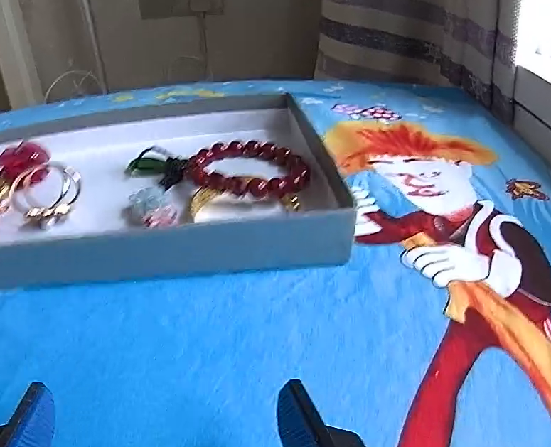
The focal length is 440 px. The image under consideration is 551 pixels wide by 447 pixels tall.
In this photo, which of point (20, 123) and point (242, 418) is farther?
point (20, 123)

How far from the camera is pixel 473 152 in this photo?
336 mm

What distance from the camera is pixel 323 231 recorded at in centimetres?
20.1

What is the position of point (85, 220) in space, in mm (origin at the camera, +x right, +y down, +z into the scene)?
(-111, -3, 242)

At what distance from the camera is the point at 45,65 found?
85.7 cm

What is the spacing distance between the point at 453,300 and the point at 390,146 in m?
0.165

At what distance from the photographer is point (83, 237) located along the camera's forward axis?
18.3 cm

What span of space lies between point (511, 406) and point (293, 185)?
0.163 metres

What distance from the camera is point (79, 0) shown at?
0.726 metres

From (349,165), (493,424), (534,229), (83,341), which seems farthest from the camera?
(349,165)

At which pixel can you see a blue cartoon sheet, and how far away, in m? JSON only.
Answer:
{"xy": [166, 354], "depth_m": 0.169}

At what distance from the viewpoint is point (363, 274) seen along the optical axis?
0.212 meters

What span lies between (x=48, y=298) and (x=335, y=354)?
0.138 meters

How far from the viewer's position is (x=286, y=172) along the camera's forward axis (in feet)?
0.940

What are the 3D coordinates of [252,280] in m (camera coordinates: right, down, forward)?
(-0.011, 0.027, 0.207)

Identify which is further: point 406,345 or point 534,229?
point 534,229

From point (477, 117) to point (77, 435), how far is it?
16.96 inches

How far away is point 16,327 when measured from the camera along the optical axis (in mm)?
175
